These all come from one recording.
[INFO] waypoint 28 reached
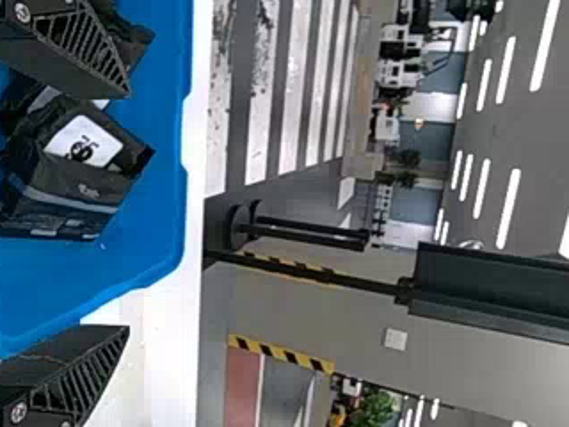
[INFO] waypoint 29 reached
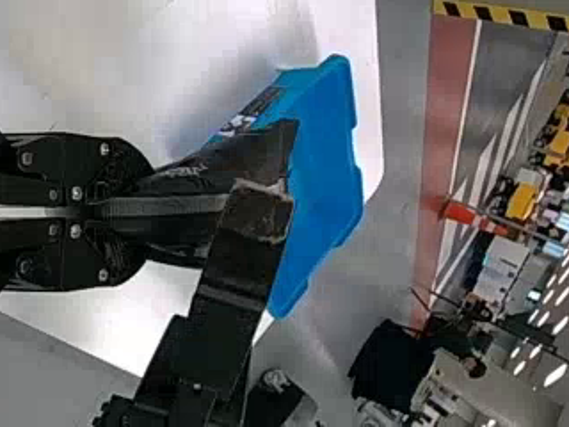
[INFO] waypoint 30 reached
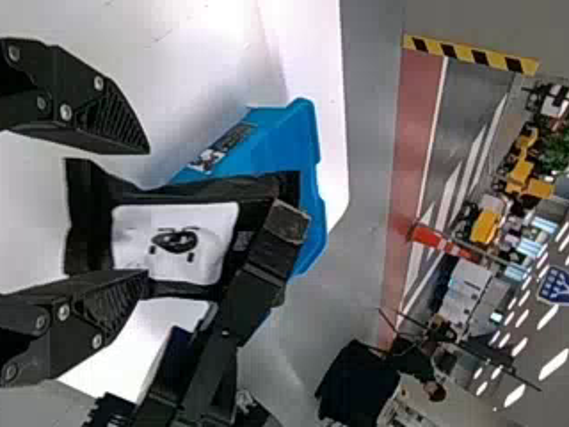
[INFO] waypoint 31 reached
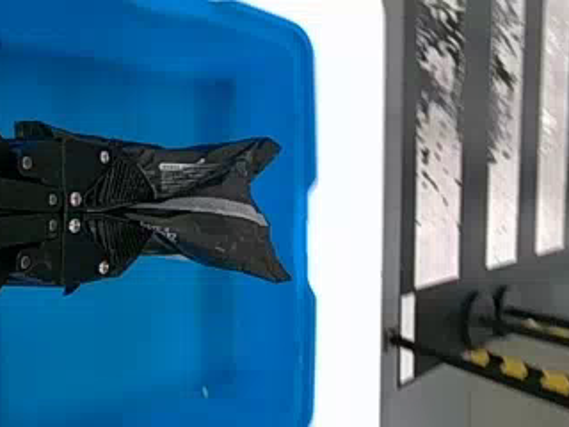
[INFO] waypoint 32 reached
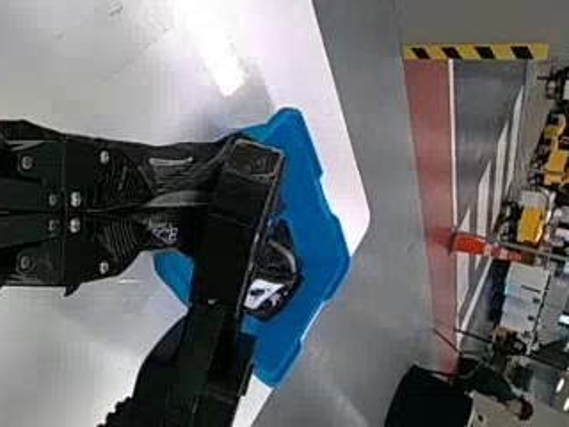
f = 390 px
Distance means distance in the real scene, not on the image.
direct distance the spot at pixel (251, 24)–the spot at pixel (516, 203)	8.40 metres
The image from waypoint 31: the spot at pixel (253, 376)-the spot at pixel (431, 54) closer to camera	the spot at pixel (253, 376)
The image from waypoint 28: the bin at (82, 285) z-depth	0.35 metres
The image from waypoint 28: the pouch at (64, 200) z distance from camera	0.32 metres
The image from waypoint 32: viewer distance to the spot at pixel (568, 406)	6.61 metres
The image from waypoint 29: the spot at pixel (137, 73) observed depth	0.33 metres
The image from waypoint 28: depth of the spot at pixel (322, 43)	4.21 metres
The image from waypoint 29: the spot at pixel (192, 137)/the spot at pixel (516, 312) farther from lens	the spot at pixel (516, 312)
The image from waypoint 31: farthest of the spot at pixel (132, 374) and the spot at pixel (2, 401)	the spot at pixel (132, 374)
